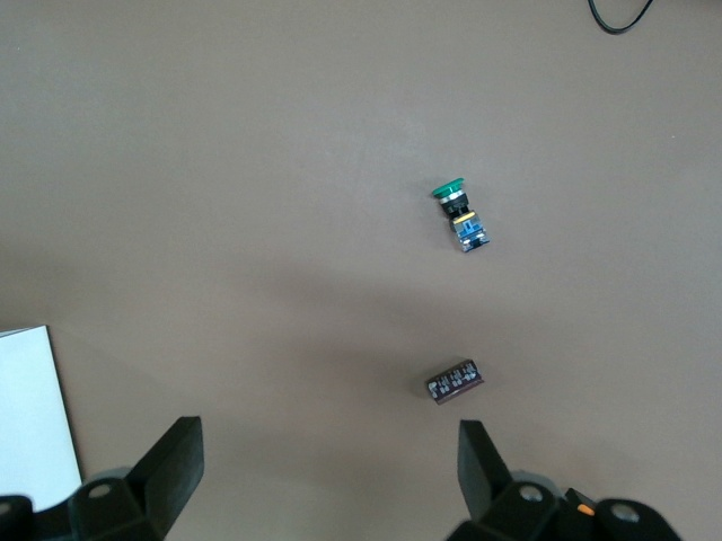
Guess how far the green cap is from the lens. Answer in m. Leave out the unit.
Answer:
0.479
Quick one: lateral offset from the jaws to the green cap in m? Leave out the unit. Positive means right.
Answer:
0.112
